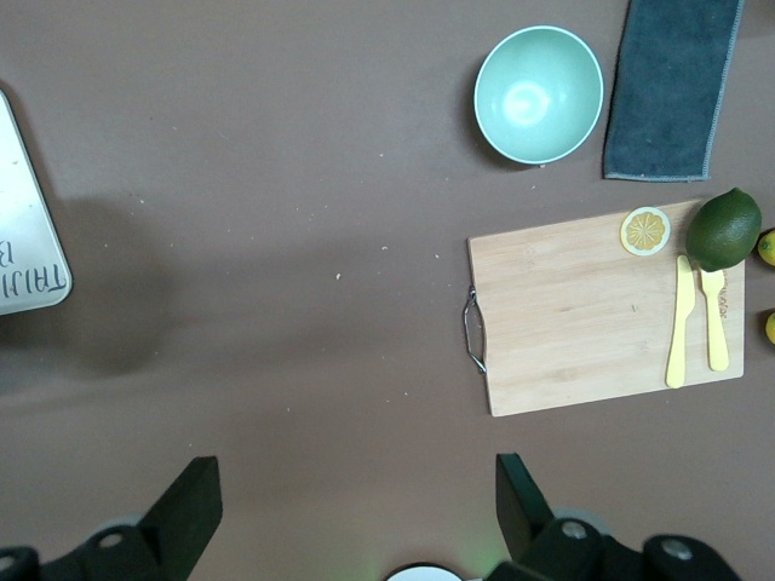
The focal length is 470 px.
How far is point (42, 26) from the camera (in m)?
0.510
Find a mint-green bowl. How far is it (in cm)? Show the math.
Position in the image: (539, 81)
Opposite edges: (493, 49), (583, 139)
Apparent span = sqrt((583 - 493)**2 + (139 - 49)**2) = 127 px
True span ~ 13.3 cm
Depth = focal length * true span / apparent span = 470 * 13.3 / 127 = 49.2 cm
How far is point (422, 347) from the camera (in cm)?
60.0
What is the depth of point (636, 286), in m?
0.569
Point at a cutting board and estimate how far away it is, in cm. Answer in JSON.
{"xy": [577, 309], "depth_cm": 57.6}
